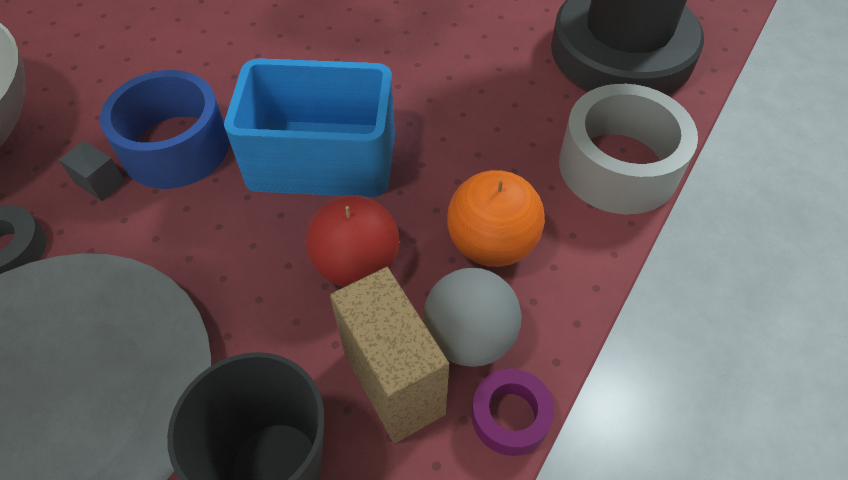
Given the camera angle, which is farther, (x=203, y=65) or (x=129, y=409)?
(x=203, y=65)

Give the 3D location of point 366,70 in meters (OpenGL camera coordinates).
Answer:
(-0.047, 0.139, -0.541)

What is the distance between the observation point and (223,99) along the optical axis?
2.024ft

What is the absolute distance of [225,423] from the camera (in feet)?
1.336

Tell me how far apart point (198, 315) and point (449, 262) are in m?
0.189

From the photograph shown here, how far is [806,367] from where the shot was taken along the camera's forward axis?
1404 mm

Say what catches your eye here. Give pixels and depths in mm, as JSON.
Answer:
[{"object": "bin", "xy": [313, 109], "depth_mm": 582}, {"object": "block", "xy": [92, 170], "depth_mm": 529}]

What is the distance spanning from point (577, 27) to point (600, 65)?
5.3 centimetres

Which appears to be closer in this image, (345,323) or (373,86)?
(345,323)

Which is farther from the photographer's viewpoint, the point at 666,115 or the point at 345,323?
the point at 666,115

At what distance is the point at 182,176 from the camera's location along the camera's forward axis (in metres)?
0.549

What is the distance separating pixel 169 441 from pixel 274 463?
91 mm

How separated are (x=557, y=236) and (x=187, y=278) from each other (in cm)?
29.1

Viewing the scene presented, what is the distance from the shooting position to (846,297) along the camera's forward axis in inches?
58.98

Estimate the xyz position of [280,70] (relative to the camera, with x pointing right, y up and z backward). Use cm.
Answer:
(-11.9, 14.0, -54.7)

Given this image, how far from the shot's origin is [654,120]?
559mm

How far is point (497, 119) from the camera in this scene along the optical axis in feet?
1.972

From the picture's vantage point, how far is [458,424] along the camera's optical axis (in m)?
0.443
